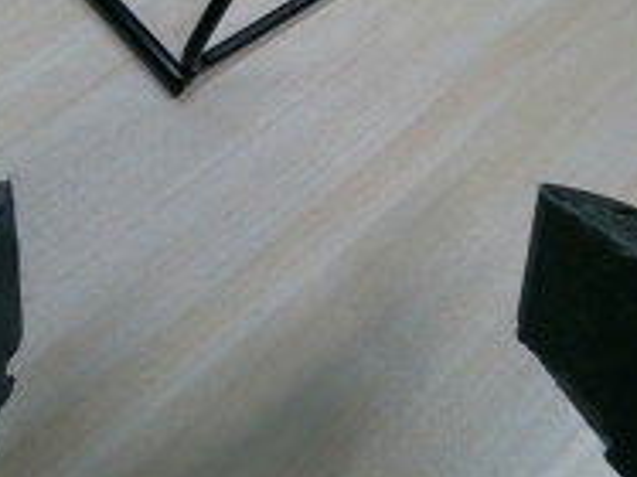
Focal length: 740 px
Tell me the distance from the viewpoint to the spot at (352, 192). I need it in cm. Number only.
14.7
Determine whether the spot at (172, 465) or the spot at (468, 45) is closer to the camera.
spot at (172, 465)
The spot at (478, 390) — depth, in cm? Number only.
13.8
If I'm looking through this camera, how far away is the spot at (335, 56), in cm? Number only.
15.9
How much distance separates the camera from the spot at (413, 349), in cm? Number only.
13.8
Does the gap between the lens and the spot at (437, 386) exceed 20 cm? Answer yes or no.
no
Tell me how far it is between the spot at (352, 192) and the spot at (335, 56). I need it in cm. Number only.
3.3
